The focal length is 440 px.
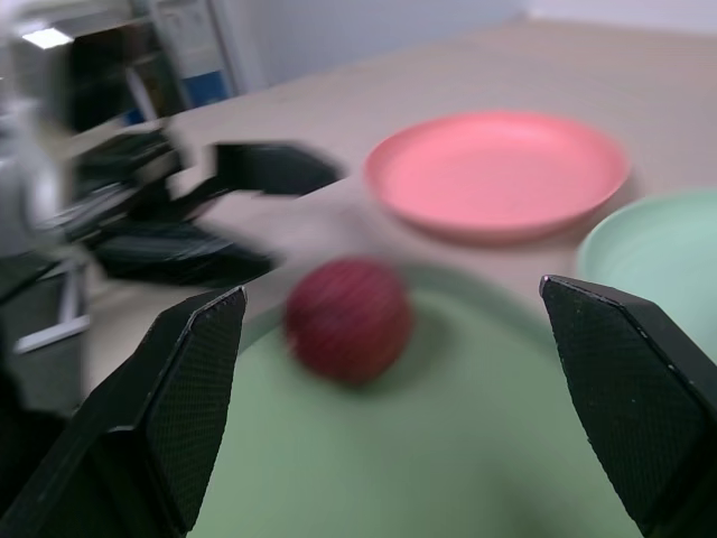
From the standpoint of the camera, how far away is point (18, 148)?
0.18 meters

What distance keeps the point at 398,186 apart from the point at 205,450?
1.027 feet

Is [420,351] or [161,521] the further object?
[420,351]

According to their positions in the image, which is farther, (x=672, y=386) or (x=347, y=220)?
(x=347, y=220)

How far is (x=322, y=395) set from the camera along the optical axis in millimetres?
218

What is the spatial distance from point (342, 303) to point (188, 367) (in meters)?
0.12

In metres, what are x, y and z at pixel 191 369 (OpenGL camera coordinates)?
(-0.026, -0.016, -0.070)

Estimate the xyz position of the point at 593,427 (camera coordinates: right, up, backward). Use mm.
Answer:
(45, -29, -81)

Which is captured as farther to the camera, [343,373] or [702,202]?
[702,202]

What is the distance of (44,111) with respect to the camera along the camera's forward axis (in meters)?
0.16

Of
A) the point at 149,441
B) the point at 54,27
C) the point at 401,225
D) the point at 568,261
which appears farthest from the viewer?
the point at 401,225

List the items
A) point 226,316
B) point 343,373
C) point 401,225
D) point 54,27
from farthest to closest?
point 401,225 > point 343,373 > point 54,27 > point 226,316

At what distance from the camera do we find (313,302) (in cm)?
19.3

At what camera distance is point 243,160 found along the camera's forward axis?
229mm

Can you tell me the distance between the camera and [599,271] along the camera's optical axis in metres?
0.24

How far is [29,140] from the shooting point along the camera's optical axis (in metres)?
0.17

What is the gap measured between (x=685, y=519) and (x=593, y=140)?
0.35 m

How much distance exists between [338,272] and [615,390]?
0.14 m

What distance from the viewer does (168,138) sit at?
0.20 metres

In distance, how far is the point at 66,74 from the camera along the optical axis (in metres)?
0.16

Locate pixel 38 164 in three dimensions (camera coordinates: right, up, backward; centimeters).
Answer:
(-12.8, 4.3, -17.8)

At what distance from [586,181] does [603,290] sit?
27.5 centimetres

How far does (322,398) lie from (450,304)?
8.8 cm
